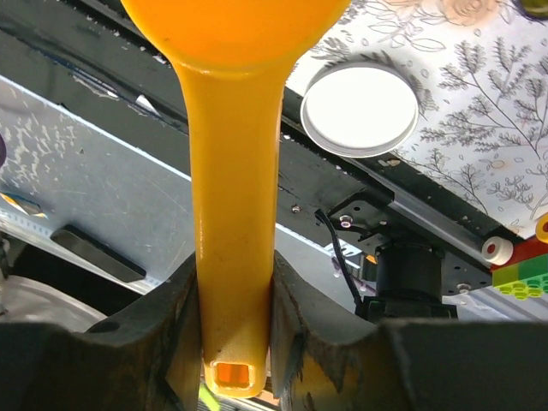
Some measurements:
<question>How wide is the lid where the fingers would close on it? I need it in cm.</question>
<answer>8.7</answer>
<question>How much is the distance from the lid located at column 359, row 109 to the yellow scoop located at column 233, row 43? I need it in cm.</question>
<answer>23.5</answer>
